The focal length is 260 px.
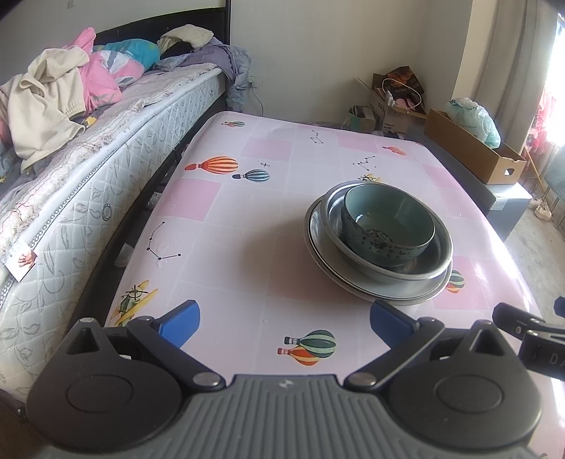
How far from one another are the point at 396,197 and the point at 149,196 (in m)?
0.76

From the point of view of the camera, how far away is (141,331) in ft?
0.26

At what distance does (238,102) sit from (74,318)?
5.415ft

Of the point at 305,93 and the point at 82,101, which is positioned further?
the point at 305,93

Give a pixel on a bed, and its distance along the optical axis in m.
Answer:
[116, 155], 0.563 m

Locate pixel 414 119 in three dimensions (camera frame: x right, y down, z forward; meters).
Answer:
(0.805, -0.746, 1.368)

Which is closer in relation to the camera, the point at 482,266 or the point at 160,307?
the point at 160,307

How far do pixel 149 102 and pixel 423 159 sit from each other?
82.6cm

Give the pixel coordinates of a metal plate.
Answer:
(416, 294)

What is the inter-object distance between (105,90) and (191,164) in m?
0.65

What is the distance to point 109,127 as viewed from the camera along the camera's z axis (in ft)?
1.73

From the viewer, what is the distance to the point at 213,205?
1.246ft

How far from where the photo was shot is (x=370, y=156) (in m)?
0.54

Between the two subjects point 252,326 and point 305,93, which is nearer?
point 252,326

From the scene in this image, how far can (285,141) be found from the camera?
0.56 m

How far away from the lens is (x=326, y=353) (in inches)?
9.42

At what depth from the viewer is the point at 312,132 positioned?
0.61 m

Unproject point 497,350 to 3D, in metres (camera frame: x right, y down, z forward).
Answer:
(0.075, 0.039, 0.064)

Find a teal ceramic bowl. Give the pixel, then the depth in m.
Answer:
(388,226), 0.330 m

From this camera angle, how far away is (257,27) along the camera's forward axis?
134.4 cm

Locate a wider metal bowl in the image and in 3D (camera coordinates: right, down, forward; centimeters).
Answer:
[388,261], at (10.8, 2.2, 25.9)
